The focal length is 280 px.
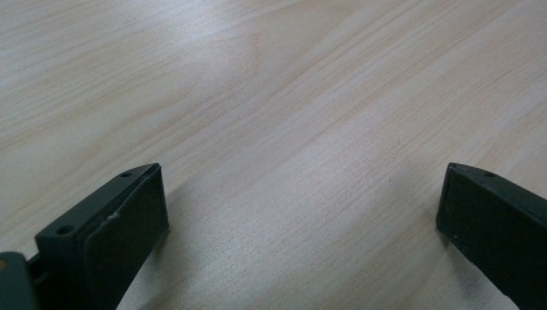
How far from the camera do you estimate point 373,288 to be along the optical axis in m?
0.097

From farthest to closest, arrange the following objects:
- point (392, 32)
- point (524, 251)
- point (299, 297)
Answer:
point (392, 32)
point (299, 297)
point (524, 251)

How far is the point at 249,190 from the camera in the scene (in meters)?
0.110

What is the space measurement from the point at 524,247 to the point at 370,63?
9.9 cm

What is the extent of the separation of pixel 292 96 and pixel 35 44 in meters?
0.132

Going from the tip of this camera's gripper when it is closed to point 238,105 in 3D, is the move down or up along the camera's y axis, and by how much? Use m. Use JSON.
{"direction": "up", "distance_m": 0.030}

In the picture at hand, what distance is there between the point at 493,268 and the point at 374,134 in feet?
0.207

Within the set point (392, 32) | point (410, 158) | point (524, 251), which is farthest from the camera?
point (392, 32)

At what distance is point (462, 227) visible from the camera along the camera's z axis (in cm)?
8.0

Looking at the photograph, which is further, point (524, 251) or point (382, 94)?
point (382, 94)

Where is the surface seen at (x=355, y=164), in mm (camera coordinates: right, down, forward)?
(33, 4, 114)

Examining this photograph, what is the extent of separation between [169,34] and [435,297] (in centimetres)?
16.3

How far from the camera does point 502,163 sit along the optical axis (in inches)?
4.51

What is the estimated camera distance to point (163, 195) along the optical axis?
8.5 cm

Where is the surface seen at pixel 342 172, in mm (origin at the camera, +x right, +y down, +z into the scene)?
(28, 7, 113)

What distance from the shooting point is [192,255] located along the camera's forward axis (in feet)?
0.329

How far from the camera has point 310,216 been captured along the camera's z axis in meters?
0.106

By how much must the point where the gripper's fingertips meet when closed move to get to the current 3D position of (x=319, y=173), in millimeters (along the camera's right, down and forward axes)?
(9, 0, -1)

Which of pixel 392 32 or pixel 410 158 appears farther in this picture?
pixel 392 32

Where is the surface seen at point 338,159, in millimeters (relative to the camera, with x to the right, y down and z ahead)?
(27, 2, 115)

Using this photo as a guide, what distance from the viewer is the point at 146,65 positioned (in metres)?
0.135

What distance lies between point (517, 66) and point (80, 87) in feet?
0.680

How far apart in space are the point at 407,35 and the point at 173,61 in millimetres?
119

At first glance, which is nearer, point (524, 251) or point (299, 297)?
point (524, 251)

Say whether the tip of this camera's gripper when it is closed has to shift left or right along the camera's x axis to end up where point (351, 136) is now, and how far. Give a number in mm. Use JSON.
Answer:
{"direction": "right", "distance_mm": 24}

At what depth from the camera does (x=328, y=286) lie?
0.097 meters

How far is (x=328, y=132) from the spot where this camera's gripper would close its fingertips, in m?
0.023
